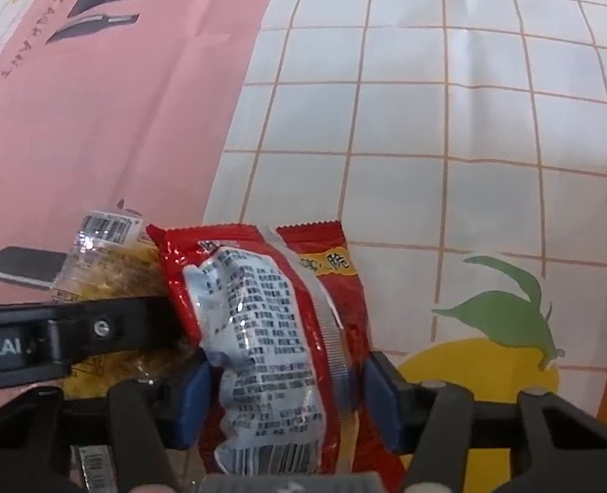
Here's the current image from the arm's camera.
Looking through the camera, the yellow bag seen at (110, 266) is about 6.6 inches away.
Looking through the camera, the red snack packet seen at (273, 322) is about 5.1 inches away.
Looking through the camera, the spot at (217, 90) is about 10.8 inches away.
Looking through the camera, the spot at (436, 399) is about 3.5 inches away.
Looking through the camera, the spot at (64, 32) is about 13.9 inches away.
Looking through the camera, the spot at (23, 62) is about 13.8 inches away.
